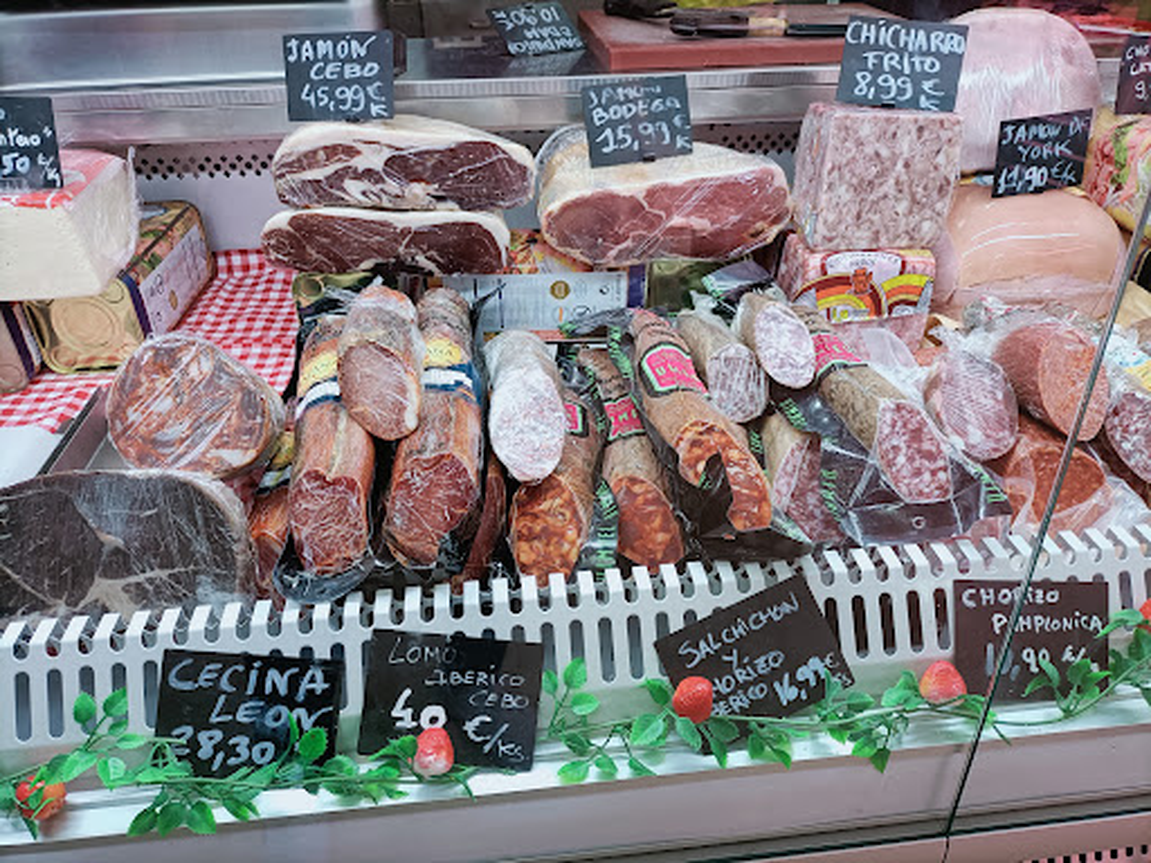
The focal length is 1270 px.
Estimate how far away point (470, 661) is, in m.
0.946
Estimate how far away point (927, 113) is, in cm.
120.7
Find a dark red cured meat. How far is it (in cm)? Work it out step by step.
Pixel: (437, 439)
Edge pixels: (421, 565), (455, 293)
Size in pixels = √((455 - 421)² + (565 - 293)²) = 274 px
Physical size ≈ 21.3 cm
Distance from the camera = focal length · physical size / size in pixels = 1270 · 21.3 / 274 = 98.7 cm
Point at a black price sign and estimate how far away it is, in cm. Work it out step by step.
Pixel: (760, 652)
Edge pixels: (659, 659), (837, 648)
Size in pixels = √((837 - 659)² + (659 - 648)²) = 178 px
Physical size ≈ 13.4 cm
Distance from the camera = focal length · physical size / size in pixels = 1270 · 13.4 / 178 = 95.6 cm
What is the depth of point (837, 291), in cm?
127.0
